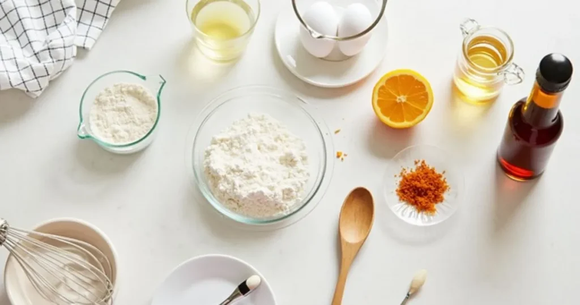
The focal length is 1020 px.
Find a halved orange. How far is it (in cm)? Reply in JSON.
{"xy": [402, 98], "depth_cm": 126.9}
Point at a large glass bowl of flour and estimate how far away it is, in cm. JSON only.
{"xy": [263, 113], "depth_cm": 127.6}
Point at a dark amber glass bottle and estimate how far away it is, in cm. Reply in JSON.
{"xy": [536, 122], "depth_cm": 115.8}
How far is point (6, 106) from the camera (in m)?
1.300
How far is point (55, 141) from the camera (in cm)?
128.5
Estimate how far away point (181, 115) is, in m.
1.293
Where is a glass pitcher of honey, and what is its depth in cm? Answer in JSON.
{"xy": [485, 63], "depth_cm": 127.4}
